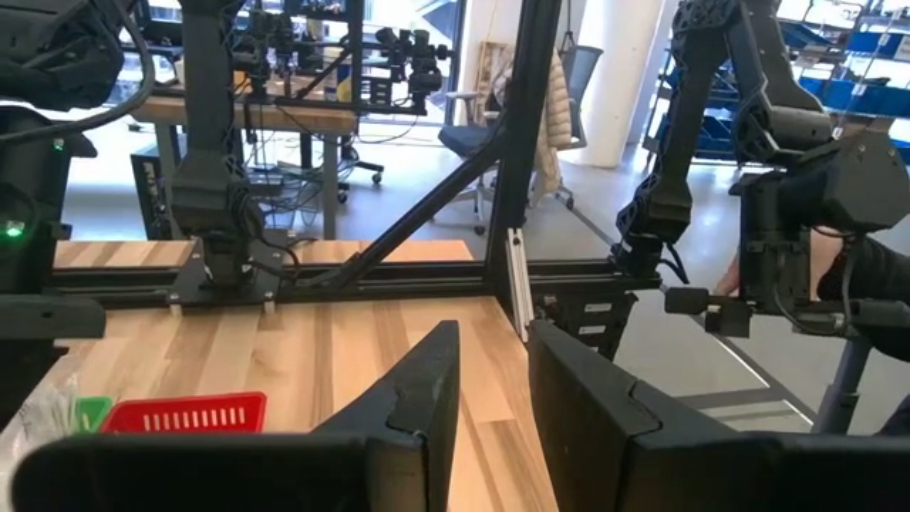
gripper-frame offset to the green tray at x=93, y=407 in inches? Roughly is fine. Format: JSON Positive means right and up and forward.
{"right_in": -12, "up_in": -7, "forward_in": 8}
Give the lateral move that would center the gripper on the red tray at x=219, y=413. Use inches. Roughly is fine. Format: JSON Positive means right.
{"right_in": -8}
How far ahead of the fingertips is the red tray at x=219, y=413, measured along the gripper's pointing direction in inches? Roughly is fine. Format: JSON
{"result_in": 8}
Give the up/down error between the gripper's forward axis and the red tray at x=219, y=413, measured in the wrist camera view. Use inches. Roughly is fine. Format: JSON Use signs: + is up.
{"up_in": -8}
